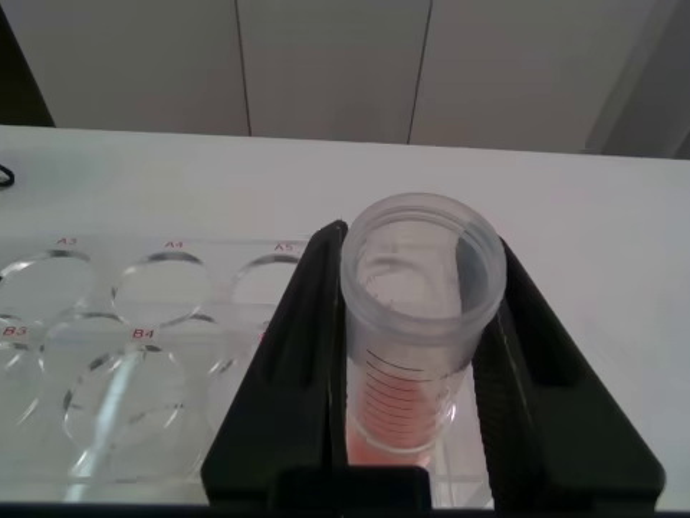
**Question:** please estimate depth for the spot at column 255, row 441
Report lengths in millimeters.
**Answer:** about 68 mm

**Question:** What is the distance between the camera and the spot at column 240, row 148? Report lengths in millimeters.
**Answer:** about 311 mm

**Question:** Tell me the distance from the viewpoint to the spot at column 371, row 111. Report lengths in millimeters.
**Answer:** about 1090 mm

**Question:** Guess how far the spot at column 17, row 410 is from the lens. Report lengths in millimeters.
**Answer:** about 123 mm

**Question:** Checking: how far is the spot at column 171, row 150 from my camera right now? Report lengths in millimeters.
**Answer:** about 307 mm

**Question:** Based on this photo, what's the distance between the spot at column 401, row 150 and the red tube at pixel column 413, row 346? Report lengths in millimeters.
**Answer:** about 250 mm

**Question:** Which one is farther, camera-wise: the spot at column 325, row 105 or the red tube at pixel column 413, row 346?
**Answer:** the spot at column 325, row 105

